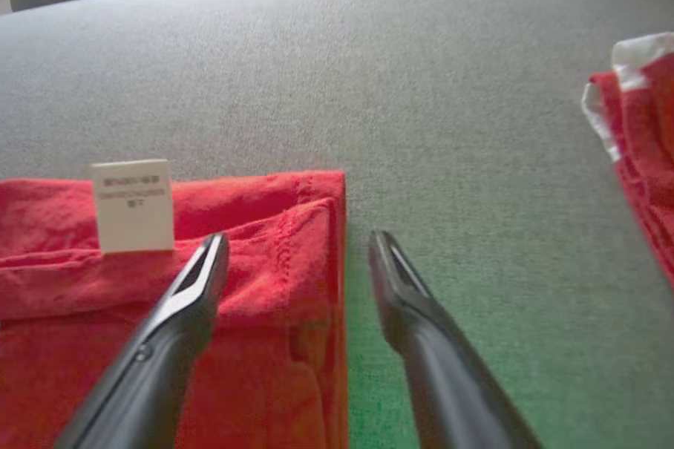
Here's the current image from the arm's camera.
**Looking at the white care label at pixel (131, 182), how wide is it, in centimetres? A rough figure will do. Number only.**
3

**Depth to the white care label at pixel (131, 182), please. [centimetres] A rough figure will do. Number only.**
13

